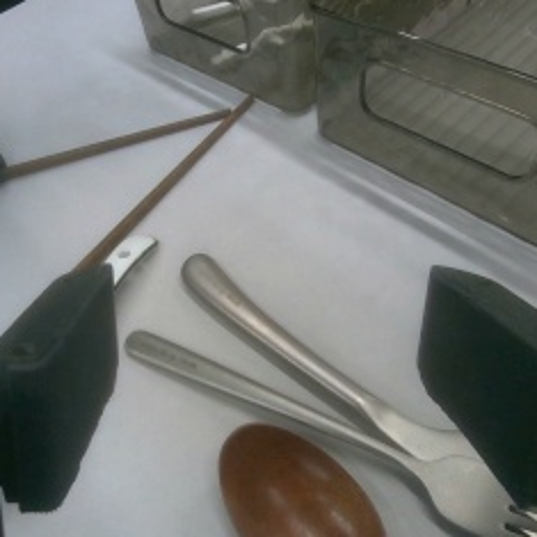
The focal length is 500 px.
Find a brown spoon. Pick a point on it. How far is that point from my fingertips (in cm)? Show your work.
Where the fingertips would meet: pixel (262, 292), depth ~ 11.2 cm
Brown spoon: pixel (293, 494), depth ~ 15.9 cm
Forward = object depth - fingertip depth = 15.9 - 11.2 = 4.7 cm
Right of the fingertips ~ 1.4 cm
Down from the fingertips ~ 6.8 cm
Distance = sqrt(forward**2 + right**2 + down**2) = sqrt(4.7**2 + 1.4**2 + 6.8**2) = 8.4 cm
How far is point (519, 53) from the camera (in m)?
0.297
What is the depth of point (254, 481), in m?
0.163
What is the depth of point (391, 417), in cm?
18.6
